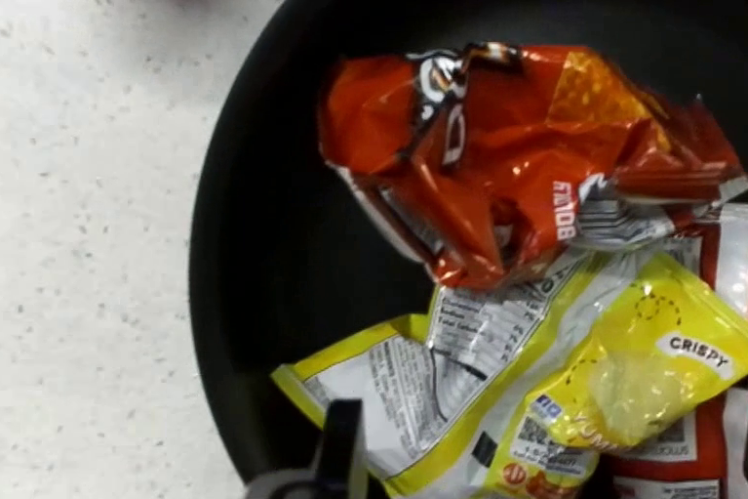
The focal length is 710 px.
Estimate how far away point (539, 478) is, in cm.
24.2
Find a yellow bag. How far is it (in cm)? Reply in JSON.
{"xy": [573, 391], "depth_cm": 24.8}
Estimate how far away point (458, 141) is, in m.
0.204
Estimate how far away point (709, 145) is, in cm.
21.9
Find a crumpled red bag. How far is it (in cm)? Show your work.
Location: (514, 146)
Edges: (346, 183), (723, 135)
Apparent size = √((723 − 346)² + (183 − 135)²) = 380 px
Actual size ≈ 11.9 cm
Depth = focal length × actual size ÷ apparent size = 710 × 11.9 ÷ 380 = 22.2 cm
